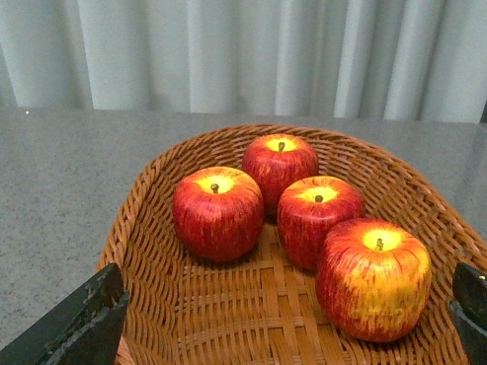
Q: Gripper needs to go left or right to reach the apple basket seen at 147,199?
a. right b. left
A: b.
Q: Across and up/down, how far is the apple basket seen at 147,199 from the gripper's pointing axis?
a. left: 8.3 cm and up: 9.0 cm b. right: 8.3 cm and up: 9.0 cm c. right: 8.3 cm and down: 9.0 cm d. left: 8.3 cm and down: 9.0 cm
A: d.
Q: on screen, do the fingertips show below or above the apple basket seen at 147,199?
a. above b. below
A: b.
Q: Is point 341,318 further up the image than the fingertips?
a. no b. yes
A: a.
